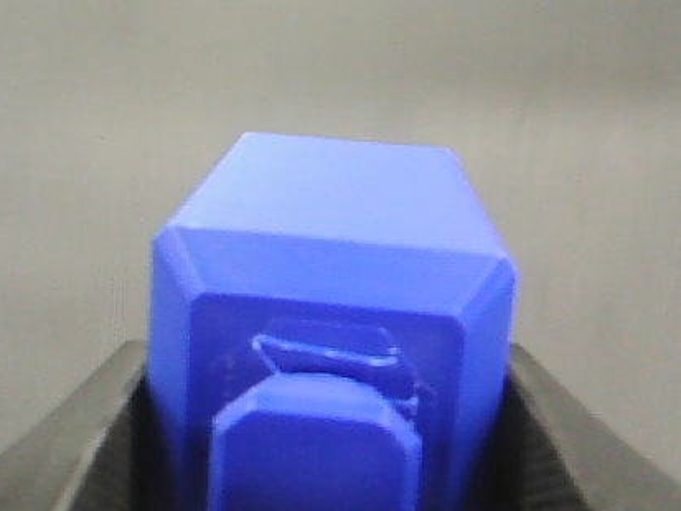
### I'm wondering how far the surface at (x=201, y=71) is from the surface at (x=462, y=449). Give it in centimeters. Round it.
approximately 66 cm

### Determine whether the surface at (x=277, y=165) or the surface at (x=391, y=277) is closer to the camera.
the surface at (x=391, y=277)

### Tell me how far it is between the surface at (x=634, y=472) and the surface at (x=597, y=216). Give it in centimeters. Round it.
approximately 47 cm

